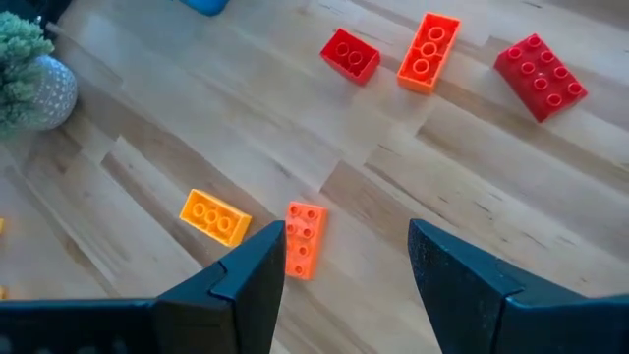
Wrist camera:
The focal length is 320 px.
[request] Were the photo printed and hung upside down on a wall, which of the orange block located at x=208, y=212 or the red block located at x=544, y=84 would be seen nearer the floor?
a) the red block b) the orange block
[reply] a
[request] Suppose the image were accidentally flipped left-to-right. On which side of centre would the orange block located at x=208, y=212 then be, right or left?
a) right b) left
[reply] a
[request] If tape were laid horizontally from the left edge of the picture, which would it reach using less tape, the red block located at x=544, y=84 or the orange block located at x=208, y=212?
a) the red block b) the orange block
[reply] b
